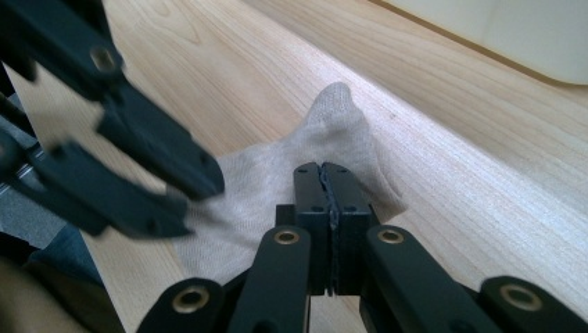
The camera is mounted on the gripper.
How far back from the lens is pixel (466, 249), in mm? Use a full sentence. From where the picture was taken, pixel (466, 249) is about 117 mm away.
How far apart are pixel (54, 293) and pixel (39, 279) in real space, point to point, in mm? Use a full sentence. The real-world distance between pixel (54, 293) and pixel (39, 279) is approximately 26 mm.
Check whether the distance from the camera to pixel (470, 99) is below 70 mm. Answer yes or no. no
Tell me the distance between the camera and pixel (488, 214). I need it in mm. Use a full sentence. The picture puts pixel (488, 214) at a depth of 120 mm.
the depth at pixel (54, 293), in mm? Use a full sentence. Pixel (54, 293) appears at a camera distance of 221 mm.
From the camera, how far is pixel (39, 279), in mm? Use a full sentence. The depth at pixel (39, 279) is 234 mm.
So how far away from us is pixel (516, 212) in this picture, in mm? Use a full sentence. From the lens, pixel (516, 212) is about 117 mm away.
